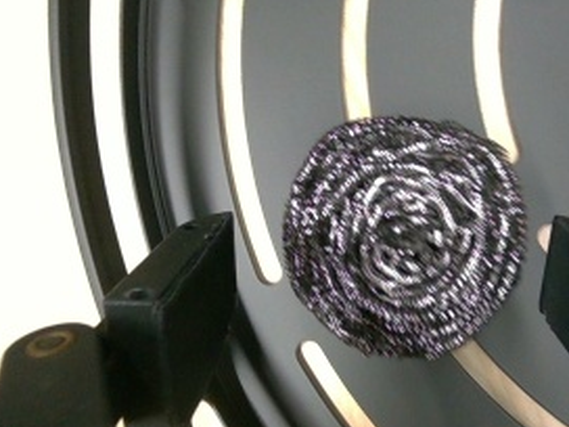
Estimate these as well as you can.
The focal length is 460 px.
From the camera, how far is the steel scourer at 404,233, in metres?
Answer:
0.102 m.
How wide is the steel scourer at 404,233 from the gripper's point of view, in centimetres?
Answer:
5.7 cm.
